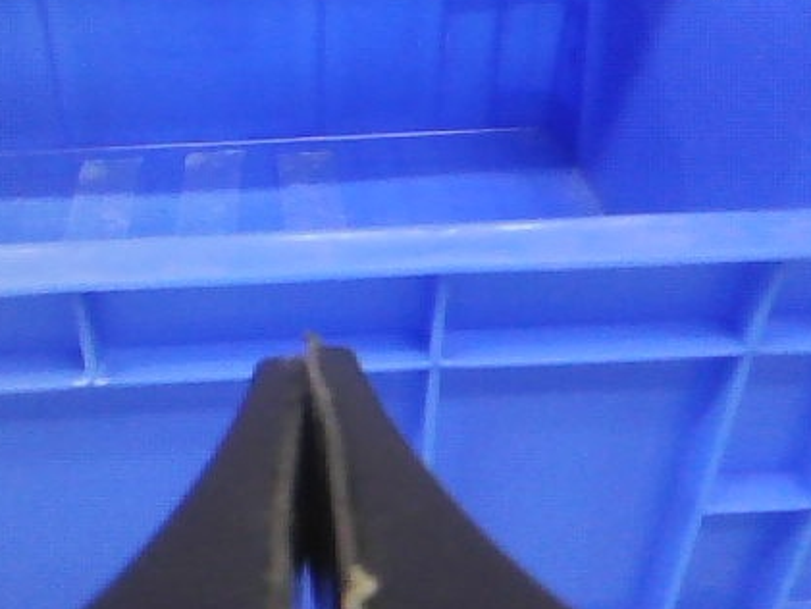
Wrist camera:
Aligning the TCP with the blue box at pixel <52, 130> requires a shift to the left.
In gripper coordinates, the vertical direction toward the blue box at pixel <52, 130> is down.
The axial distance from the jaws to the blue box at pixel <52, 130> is 0.369 metres.
